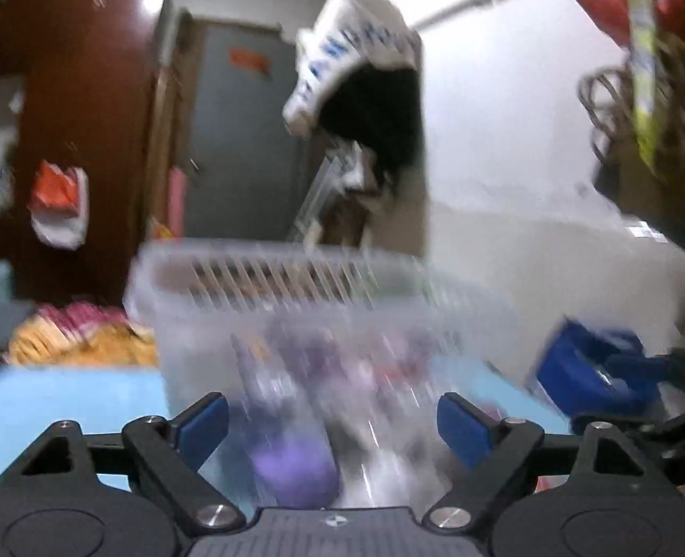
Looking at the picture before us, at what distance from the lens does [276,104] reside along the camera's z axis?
2473 mm

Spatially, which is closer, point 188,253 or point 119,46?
point 188,253

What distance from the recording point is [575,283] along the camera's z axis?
2.499ft

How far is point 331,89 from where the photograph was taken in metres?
1.104

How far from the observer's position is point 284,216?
2.694 meters

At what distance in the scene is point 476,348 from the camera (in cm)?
28.7

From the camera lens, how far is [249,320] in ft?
0.644

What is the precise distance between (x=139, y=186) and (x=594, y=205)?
2.281 meters

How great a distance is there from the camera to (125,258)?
2015 mm

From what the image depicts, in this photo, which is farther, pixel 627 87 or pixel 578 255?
pixel 578 255

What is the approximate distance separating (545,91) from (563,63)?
0.095m

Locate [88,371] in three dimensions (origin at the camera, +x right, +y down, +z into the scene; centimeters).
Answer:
(-24.8, 8.6, 32.1)

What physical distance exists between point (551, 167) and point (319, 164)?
71.25 inches

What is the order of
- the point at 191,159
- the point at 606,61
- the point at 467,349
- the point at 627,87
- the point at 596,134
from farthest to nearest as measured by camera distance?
the point at 191,159 > the point at 606,61 > the point at 596,134 > the point at 627,87 > the point at 467,349

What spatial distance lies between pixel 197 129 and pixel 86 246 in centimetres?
100.4

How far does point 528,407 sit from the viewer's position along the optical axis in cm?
39.0

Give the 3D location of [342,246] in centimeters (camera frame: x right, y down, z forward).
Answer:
(0.0, -13.9, 172.3)

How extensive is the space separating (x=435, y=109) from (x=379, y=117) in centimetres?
19.7

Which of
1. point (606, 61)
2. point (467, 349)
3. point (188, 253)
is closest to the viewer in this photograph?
point (467, 349)

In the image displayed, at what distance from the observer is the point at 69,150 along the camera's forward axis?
1747 millimetres

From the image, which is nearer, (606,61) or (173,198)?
(606,61)

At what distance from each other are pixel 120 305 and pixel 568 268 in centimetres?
220.3

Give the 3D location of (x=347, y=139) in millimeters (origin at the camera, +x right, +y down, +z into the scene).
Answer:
(19, -460, 1255)
